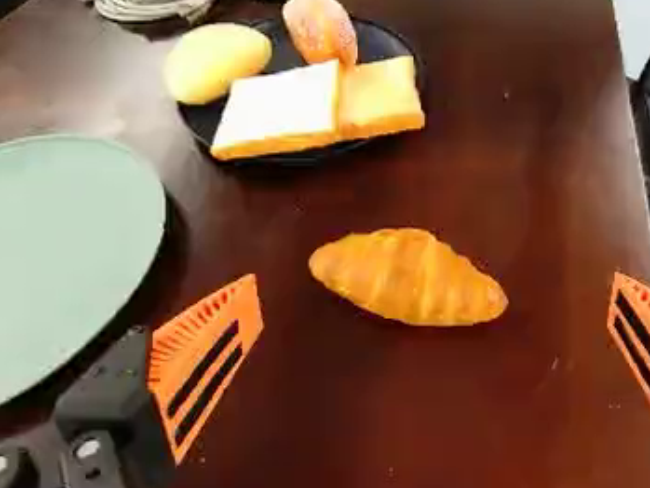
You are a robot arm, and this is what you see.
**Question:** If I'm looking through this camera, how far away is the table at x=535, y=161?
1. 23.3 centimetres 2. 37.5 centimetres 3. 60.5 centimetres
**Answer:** 2. 37.5 centimetres

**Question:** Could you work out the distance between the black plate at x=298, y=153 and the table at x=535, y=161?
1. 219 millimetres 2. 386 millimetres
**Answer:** 1. 219 millimetres

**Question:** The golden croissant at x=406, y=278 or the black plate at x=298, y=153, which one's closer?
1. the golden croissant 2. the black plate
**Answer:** 1. the golden croissant

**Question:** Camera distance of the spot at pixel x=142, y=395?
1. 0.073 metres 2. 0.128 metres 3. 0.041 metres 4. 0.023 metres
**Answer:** 2. 0.128 metres

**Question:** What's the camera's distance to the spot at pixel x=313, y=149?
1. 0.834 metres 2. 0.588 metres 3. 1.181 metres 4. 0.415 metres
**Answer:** 4. 0.415 metres

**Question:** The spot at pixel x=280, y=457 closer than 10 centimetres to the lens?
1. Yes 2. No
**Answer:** 2. No

